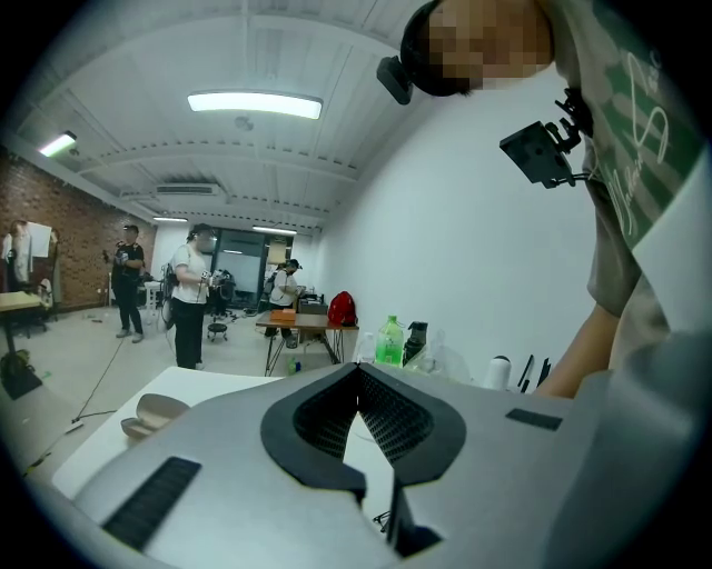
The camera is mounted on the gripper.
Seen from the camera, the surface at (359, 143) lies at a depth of 5.8 feet.
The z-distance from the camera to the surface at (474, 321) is 2.0 feet.
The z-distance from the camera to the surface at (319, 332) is 10.6 feet.
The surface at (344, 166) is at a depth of 7.3 feet.
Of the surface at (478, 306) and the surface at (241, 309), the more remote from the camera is the surface at (241, 309).
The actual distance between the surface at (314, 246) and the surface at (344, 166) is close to 9.1 feet.
